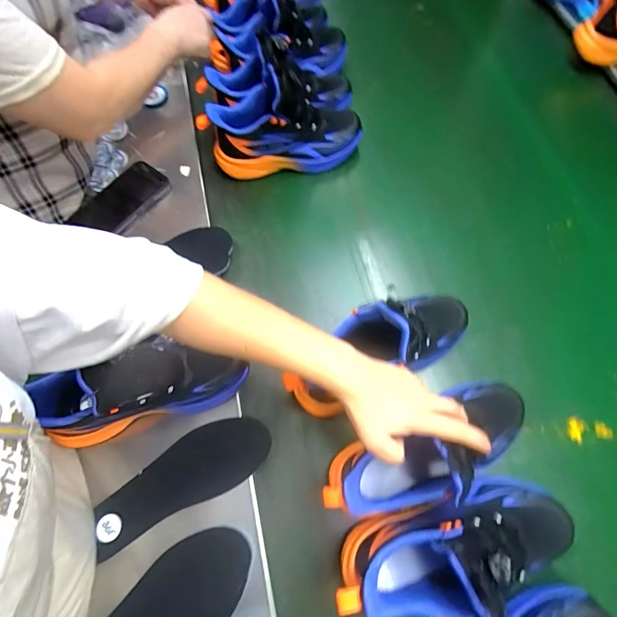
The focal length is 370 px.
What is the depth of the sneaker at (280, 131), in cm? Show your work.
Edge pixels: (196, 123), (361, 123)
Actual size parallel to the image plane ~ 26.2 cm
Size in pixels = 361 - 196 = 165 px
Depth = focal length * actual size / size in pixels = 370 * 26.2 / 165 = 58.8 cm
